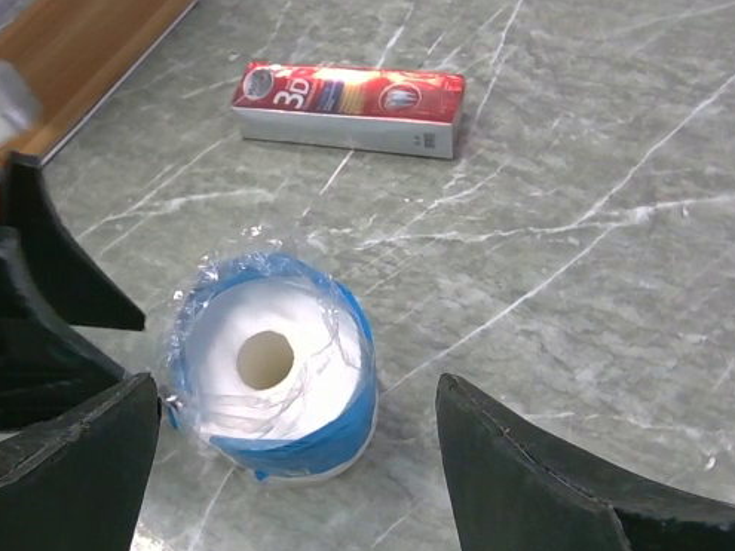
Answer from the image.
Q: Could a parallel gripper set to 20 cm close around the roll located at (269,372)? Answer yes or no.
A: yes
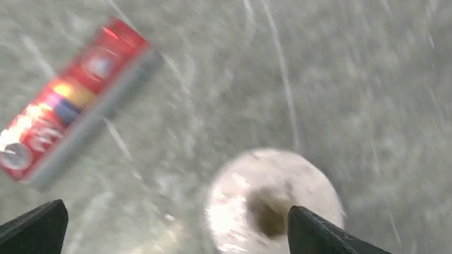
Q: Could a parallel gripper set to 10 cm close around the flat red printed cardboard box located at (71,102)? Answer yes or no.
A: yes
